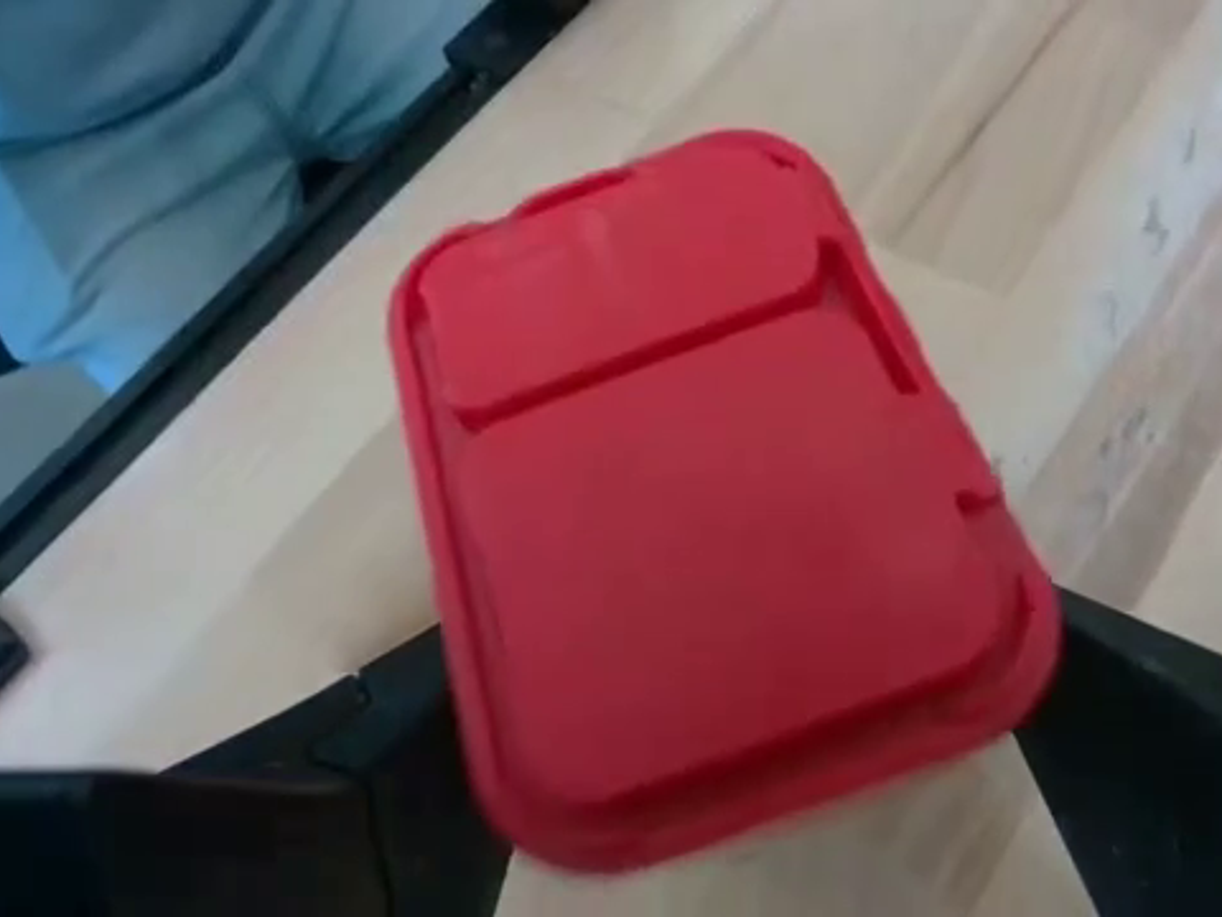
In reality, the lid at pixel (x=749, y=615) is 4.6 centimetres wide.
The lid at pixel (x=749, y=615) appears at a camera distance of 6.3 centimetres.
